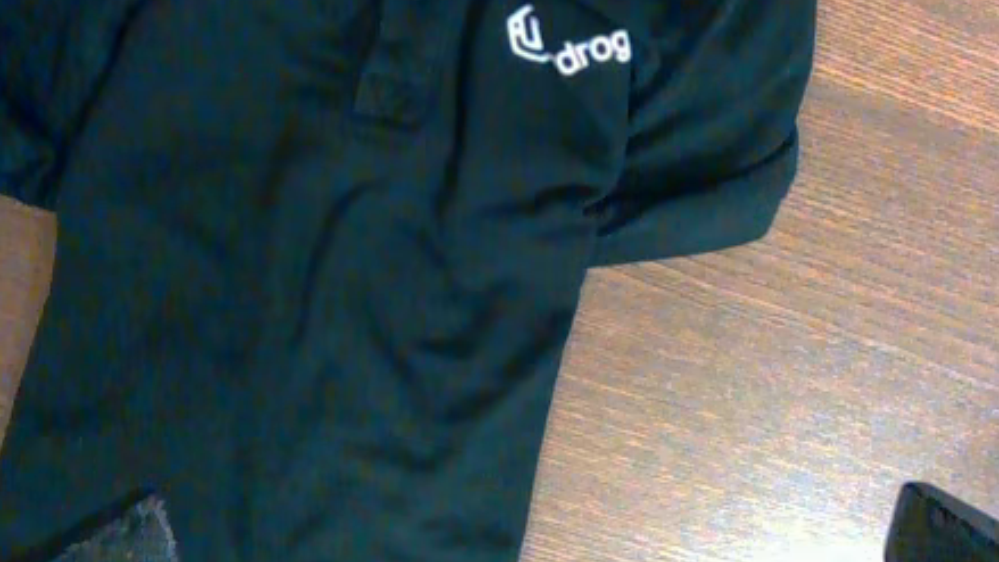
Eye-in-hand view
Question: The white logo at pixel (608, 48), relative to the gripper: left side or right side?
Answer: right

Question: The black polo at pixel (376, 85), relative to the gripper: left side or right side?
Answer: left

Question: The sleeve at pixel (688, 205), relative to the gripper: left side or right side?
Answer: right

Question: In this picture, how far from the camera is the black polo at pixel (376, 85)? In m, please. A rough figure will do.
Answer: approximately 0.28 metres

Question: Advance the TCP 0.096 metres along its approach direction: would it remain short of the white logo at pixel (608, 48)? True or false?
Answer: true

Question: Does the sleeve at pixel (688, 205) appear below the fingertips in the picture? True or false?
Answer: false

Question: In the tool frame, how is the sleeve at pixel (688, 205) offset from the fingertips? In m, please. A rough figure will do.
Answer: right 0.06 metres, then down 0.04 metres, then forward 0.20 metres

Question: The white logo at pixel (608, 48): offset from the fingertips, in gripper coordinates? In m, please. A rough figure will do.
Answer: right 0.03 metres, then up 0.02 metres, then forward 0.22 metres

